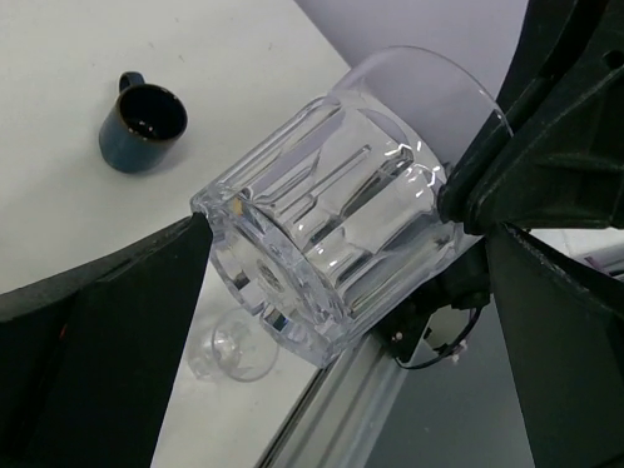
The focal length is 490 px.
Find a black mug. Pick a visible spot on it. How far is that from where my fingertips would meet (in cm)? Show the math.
Where the fingertips would meet: at (346, 229), depth ≈ 14.9 cm
Black mug: at (147, 120), depth ≈ 49.2 cm
Forward = object depth - fingertip depth = 49.2 - 14.9 = 34.3 cm
Right of the fingertips ≈ -21.5 cm
Down from the fingertips ≈ -6.8 cm
Distance = √(forward² + right² + down²) = √(34.3² + (-21.5)² + (-6.8)²) = 41.0 cm
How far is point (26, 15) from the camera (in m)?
0.496
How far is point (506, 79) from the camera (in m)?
0.184
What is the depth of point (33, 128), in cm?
45.2
